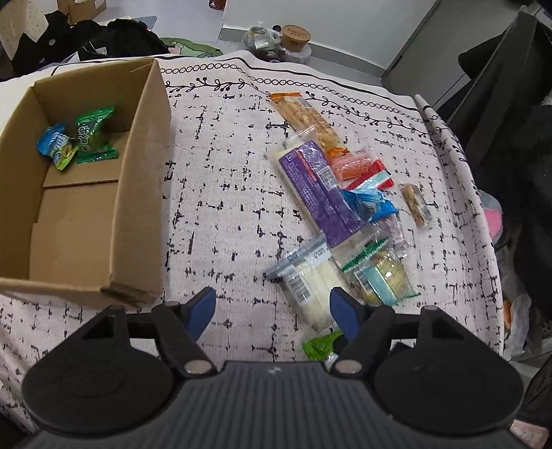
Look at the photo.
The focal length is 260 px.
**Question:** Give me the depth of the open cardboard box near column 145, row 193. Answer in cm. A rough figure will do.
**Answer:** It's about 16 cm away.

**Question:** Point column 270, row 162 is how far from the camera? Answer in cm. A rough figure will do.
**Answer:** Approximately 26 cm.

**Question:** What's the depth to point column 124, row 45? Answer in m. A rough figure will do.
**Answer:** Around 0.62 m.

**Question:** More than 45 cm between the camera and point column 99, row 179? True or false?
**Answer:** False

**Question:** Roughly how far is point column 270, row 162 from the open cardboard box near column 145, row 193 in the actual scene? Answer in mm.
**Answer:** Estimated: 139 mm.

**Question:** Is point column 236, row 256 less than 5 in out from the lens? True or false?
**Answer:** False

